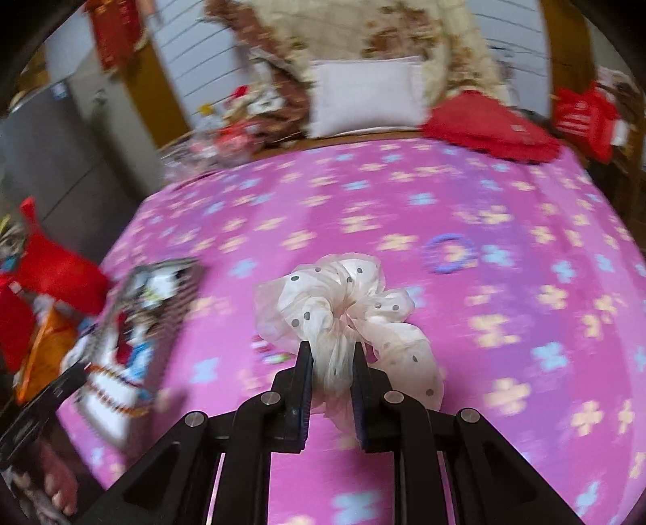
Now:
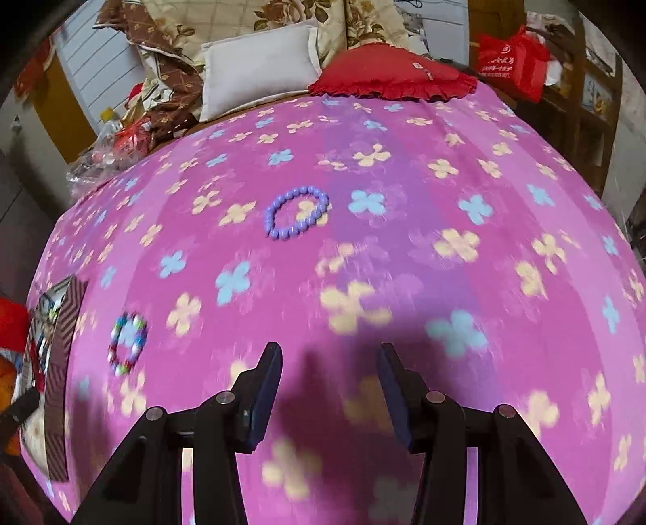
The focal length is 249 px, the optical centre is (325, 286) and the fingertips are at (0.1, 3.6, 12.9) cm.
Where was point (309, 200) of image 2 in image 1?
[458, 245]
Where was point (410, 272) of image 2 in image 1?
[527, 312]
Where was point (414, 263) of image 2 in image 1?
[529, 306]
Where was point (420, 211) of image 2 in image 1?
[530, 269]
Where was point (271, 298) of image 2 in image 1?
[441, 317]
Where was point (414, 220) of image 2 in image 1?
[527, 274]
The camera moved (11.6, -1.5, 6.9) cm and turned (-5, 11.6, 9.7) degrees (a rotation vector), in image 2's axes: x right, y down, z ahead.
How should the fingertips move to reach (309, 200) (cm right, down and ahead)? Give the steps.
In image 1: (458, 245)
Lens distortion: too large to triangulate
Depth ~ 24.8 cm
Right of the camera ~ -1.6 cm
Down from the camera ~ -9.0 cm
Offset = (right, down, depth) - fingertips = (-1.6, -9.0, 24.8) - (0.1, 3.6, 12.9) = (-1.7, -12.6, 11.9) cm
Between the fingers? no
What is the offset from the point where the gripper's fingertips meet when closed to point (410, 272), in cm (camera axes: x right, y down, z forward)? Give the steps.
In image 1: (527, 312)
Lens distortion: too large to triangulate
Depth ~ 18.6 cm
Right of the camera ~ 6.6 cm
Down from the camera ~ -1.1 cm
Offset = (right, down, depth) - fingertips = (6.6, -1.1, 18.6) - (0.1, 3.6, 12.9) = (6.5, -4.7, 5.7) cm
Between the fingers? no
